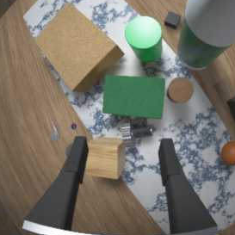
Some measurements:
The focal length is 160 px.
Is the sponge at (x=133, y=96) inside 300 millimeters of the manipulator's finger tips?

Yes

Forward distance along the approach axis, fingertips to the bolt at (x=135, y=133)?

Roughly 8.8 centimeters

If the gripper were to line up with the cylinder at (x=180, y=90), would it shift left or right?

Right

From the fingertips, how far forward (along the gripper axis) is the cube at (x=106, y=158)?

Roughly 5.5 centimeters

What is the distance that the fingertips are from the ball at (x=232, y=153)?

Roughly 17.9 centimeters

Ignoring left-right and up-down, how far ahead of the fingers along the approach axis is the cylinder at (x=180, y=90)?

Roughly 7.7 centimeters

